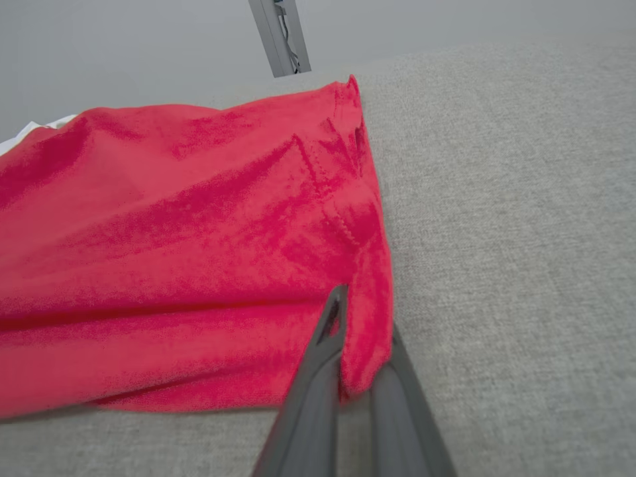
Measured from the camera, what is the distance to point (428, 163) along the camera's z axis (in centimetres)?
15.7

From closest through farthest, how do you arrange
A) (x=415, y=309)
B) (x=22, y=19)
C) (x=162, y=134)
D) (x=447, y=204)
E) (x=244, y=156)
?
(x=415, y=309), (x=447, y=204), (x=244, y=156), (x=162, y=134), (x=22, y=19)

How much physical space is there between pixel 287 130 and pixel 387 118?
0.060 meters

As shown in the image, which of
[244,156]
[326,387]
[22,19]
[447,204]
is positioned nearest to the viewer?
[326,387]

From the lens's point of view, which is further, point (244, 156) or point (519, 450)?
point (244, 156)

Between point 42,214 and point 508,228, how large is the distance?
0.222 m

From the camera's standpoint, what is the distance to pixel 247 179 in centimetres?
15.7

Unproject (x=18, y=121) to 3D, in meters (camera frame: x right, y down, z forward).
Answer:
(-0.553, -0.217, 0.630)

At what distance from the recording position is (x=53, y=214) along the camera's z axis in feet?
0.570

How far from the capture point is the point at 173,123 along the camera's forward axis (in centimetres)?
21.0

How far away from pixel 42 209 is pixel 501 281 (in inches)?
8.74

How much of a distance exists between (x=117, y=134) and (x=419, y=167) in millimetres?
186

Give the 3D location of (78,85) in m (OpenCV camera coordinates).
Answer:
(-0.405, -0.260, 0.575)

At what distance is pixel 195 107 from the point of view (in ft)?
0.709

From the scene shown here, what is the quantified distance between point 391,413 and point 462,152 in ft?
0.448

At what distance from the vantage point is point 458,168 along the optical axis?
15.1cm

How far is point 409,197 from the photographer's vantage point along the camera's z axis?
0.471 ft

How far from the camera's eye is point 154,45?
52.7 cm

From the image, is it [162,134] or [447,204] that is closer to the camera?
[447,204]

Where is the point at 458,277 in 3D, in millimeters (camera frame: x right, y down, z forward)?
(50, 14, 113)

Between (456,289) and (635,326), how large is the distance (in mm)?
55

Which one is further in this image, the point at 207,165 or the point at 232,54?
the point at 232,54

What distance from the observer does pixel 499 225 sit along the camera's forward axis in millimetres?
124
